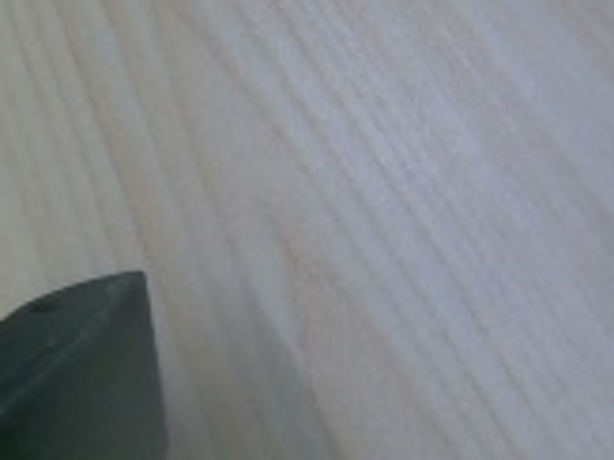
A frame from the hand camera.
I'd like the distance from the camera to point (322, 220).
~113 millimeters.

For this image, determine the depth of point (276, 397).
~103 millimeters.

Which is the far one, point (593, 292) or point (510, 50)?
Point (510, 50).

What's the spatial distance between point (276, 24) and point (548, 167)?
~49 millimeters.

